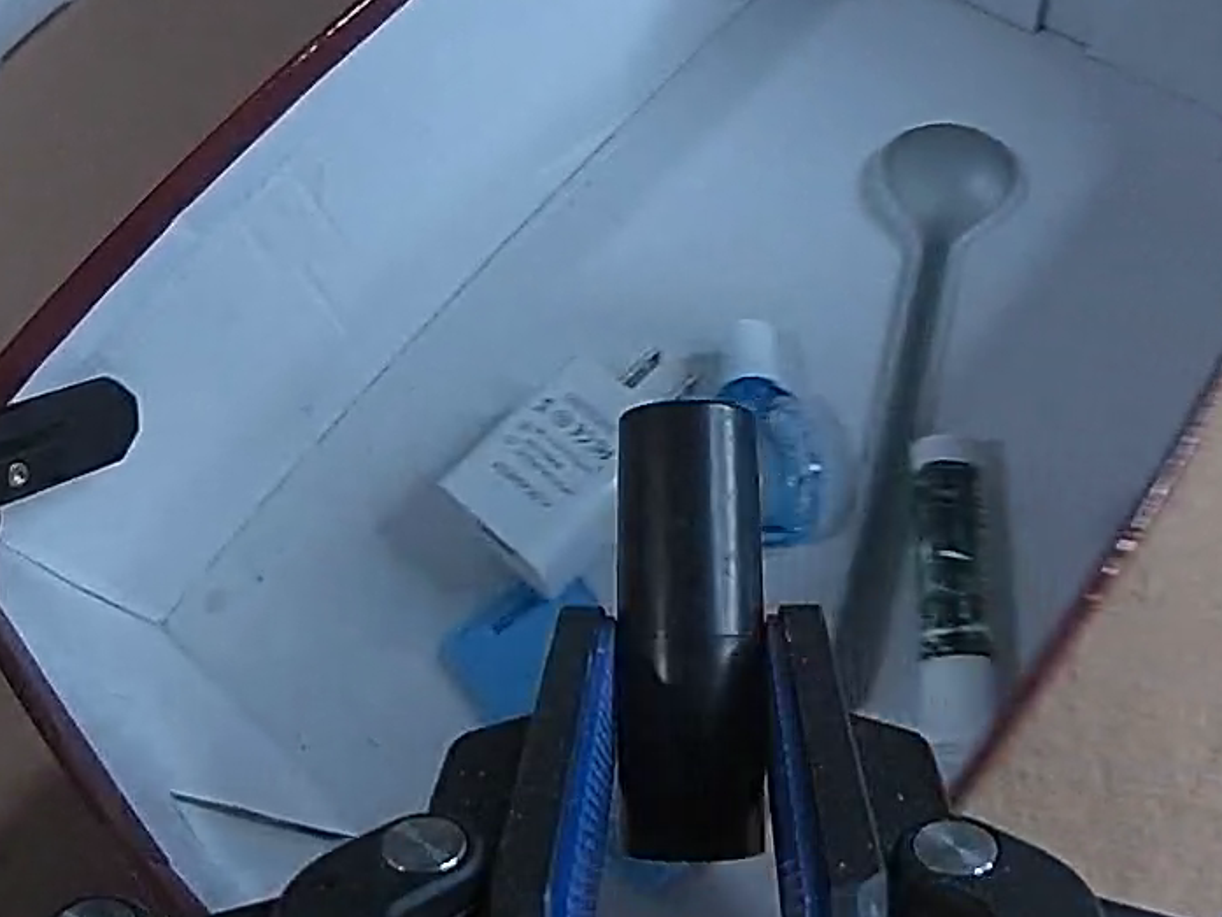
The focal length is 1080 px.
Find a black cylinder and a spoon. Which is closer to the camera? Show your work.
Black cylinder: at (688, 616), depth ≈ 11.3 cm
Spoon: at (921, 353), depth ≈ 26.3 cm
Depths: 11.3 < 26.3
Closer: black cylinder
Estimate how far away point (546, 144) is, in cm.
29.3
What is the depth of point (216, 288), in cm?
22.3
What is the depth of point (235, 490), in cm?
26.0
